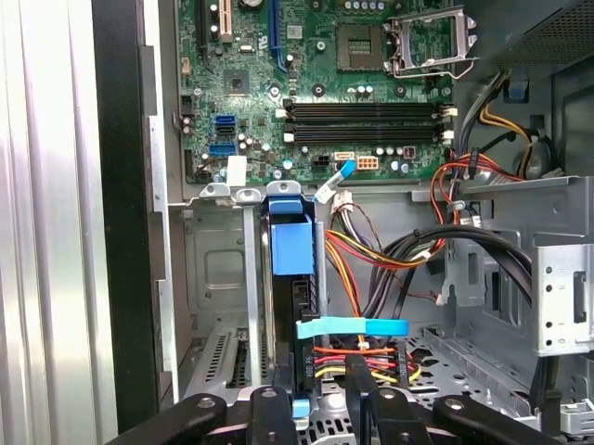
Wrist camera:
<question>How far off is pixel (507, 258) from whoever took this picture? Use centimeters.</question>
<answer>Roughly 24.9 cm.</answer>
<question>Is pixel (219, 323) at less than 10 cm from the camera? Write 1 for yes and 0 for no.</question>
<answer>0</answer>
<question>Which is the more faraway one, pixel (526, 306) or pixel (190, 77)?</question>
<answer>Pixel (190, 77) lies farther out.</answer>
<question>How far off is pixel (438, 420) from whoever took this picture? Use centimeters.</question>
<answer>Looks like 10.3 cm.</answer>
